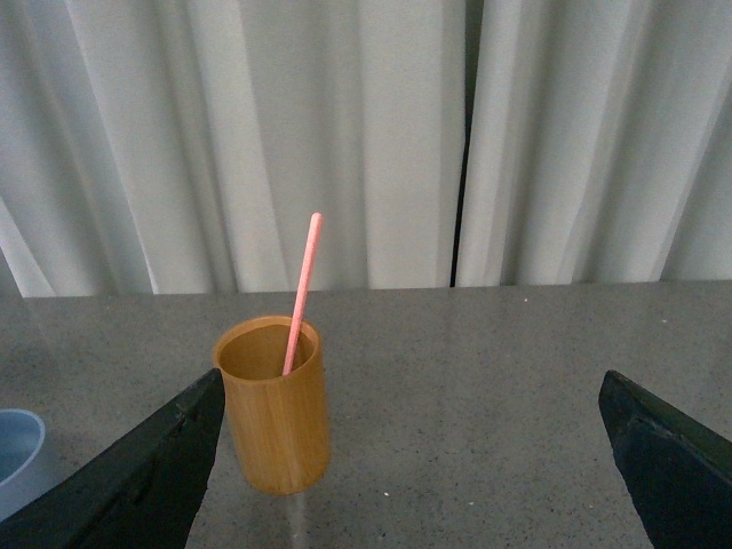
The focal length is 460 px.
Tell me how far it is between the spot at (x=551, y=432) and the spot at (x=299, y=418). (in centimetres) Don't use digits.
Twenty-five centimetres.
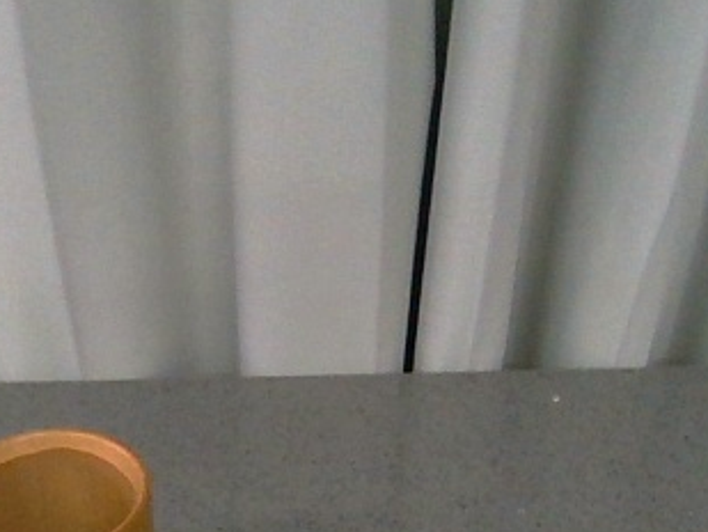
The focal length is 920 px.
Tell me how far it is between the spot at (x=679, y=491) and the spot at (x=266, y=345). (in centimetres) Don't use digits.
Twenty-eight centimetres.
